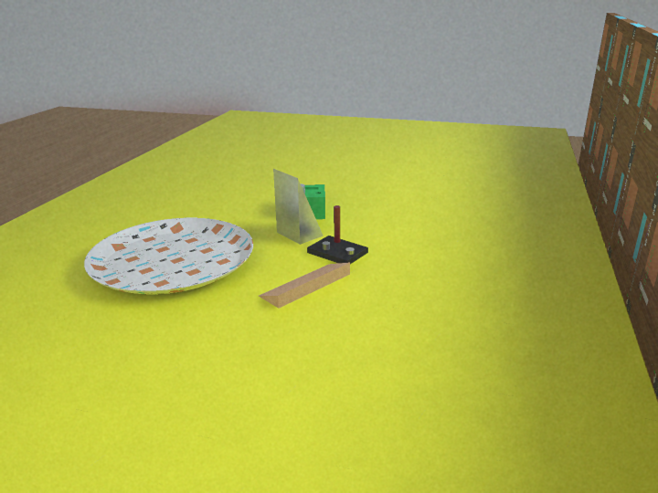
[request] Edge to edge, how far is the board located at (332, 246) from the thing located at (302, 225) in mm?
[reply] about 22mm
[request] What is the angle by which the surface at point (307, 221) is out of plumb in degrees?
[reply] about 0°
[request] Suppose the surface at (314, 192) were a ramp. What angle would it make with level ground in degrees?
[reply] about 1°
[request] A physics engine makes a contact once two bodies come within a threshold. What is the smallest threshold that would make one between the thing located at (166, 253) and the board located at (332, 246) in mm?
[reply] about 94mm
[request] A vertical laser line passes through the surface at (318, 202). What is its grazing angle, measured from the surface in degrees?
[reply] about 1°
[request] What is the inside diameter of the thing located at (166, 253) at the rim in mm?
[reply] about 272mm
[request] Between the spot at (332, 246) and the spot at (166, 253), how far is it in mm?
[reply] about 289mm
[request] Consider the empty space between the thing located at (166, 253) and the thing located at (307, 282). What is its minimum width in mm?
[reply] about 61mm
